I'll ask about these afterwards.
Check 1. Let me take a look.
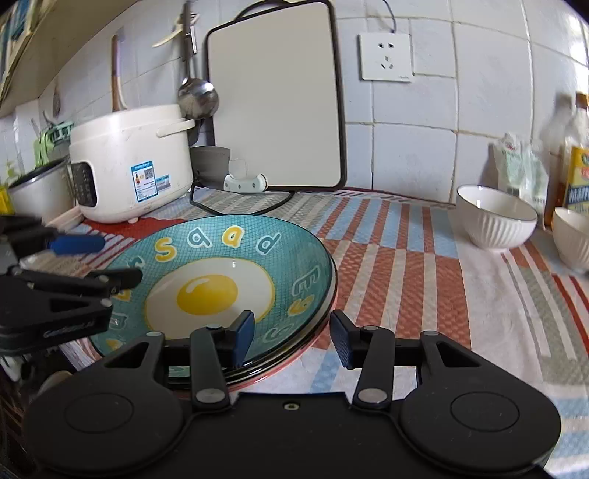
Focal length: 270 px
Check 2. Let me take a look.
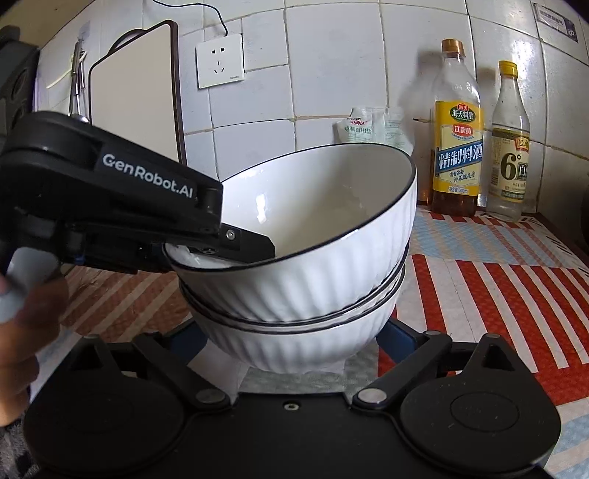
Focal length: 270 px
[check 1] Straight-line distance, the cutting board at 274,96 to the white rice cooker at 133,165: 28 cm.
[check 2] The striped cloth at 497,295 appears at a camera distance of 18 cm.
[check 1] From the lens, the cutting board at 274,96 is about 44 cm away.
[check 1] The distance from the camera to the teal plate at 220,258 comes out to 27 cm.
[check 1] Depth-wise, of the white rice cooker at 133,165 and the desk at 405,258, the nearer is the desk.
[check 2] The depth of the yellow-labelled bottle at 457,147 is 30 cm.
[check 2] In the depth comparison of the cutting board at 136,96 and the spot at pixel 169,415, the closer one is the spot at pixel 169,415.
